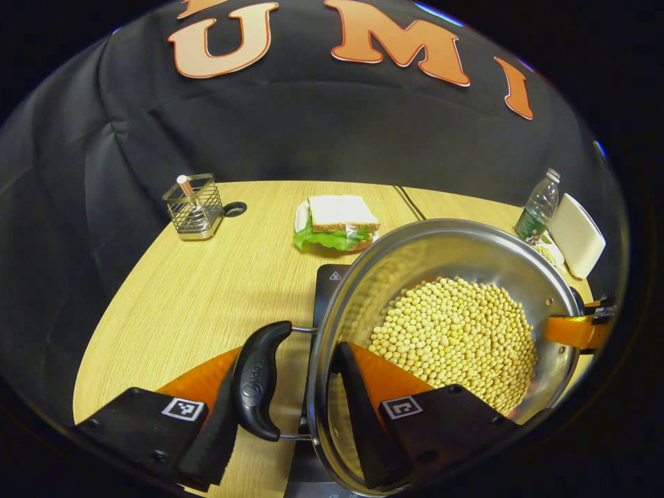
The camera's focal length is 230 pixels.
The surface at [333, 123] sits 45.1 cm from the camera.
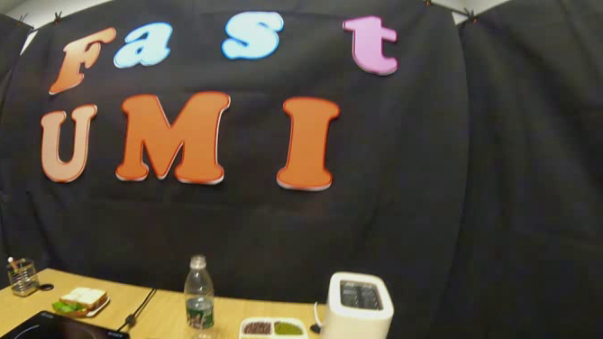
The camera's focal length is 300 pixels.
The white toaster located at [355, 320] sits 39.3 cm from the camera.
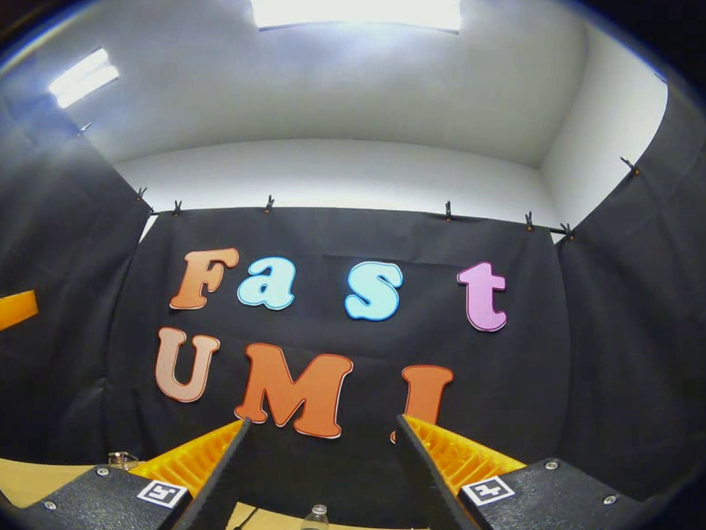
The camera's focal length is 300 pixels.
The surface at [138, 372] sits 81.3 cm from the camera.
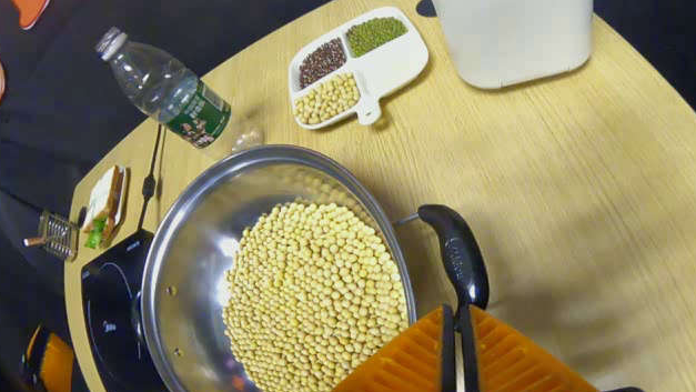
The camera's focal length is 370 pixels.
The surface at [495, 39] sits 20.7 cm from the camera.
